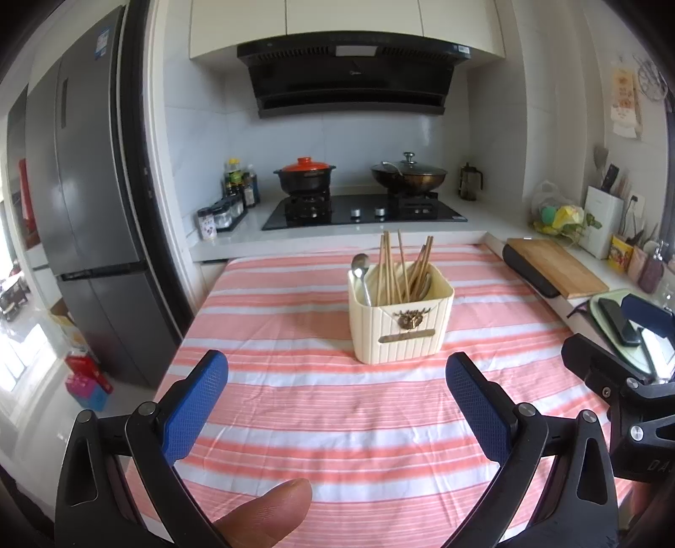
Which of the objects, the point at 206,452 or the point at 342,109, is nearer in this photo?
the point at 206,452

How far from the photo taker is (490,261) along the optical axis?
721 millimetres

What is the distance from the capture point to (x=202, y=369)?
0.09 meters

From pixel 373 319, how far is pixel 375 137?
110.1cm

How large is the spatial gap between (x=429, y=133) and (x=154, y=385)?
2.03m

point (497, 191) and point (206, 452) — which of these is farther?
point (497, 191)

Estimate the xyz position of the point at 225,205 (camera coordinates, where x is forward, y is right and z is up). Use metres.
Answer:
(0.898, -0.415, 0.277)

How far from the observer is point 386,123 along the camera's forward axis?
112.0cm

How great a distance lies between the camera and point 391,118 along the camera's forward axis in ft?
3.62

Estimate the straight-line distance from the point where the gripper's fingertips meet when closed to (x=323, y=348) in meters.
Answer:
0.35

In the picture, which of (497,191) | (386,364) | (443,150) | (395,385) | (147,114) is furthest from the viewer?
(443,150)

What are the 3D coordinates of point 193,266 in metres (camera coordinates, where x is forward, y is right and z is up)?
(0.810, -0.494, 0.043)

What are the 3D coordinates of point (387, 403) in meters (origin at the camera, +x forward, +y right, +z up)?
(0.356, 0.079, -0.188)

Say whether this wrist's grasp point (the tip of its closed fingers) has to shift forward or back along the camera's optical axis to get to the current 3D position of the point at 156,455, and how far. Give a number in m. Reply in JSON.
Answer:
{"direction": "back", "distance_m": 0.085}

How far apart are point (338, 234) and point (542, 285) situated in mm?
614

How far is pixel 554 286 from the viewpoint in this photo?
0.47 metres

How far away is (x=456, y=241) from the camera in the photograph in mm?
811

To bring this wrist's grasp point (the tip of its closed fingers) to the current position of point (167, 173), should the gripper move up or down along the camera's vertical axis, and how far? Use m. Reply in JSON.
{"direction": "up", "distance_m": 0.360}

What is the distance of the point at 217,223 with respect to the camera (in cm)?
88.4

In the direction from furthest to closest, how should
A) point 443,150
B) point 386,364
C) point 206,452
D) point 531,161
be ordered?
1. point 443,150
2. point 531,161
3. point 386,364
4. point 206,452

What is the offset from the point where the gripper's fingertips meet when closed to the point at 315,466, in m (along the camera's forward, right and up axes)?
(0.147, -0.026, -0.210)

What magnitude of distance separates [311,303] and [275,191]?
0.89 meters

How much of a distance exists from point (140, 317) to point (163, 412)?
112.2cm

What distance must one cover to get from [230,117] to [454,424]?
1.46 metres

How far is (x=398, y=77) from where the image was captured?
2.822 ft

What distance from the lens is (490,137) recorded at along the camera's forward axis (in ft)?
3.08

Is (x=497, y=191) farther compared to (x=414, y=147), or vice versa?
(x=414, y=147)
